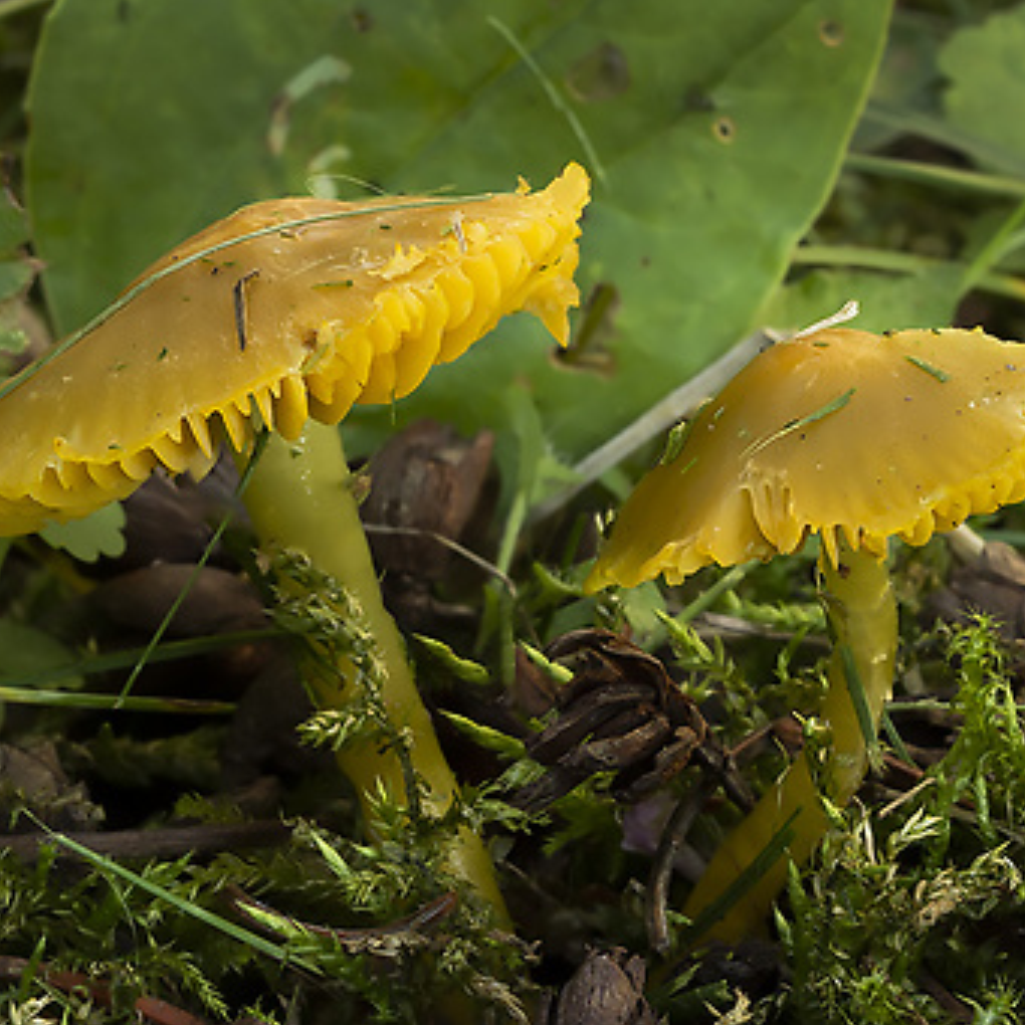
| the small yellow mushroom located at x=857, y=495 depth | 120 millimeters |
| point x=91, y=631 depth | 156 millimeters |
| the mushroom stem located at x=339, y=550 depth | 137 millimeters |
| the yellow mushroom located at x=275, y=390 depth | 120 millimeters |
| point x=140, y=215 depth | 165 millimeters |
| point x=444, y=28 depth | 165 millimeters |
